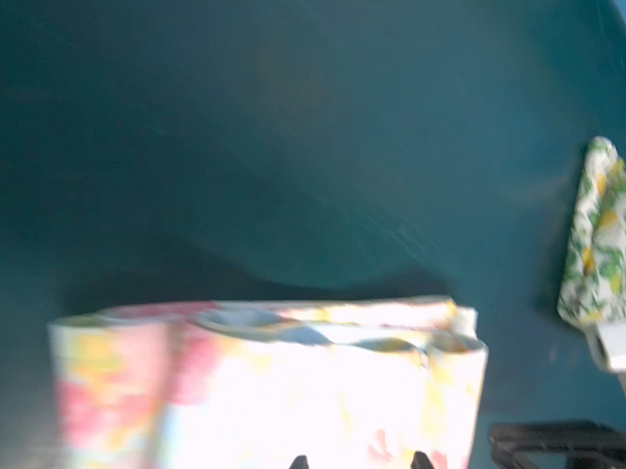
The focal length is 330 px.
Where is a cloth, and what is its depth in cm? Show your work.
Position in the image: (345, 384)
Edges: (63, 427), (476, 417)
Size in pixels = sqrt((476 - 63)**2 + (427 - 417)**2) = 413 px
Actual size ~ 21.5 cm
Depth = focal length * actual size / size in pixels = 330 * 21.5 / 413 = 17.2 cm
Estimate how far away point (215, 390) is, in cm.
14.1
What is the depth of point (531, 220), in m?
0.31
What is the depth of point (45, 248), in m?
0.13
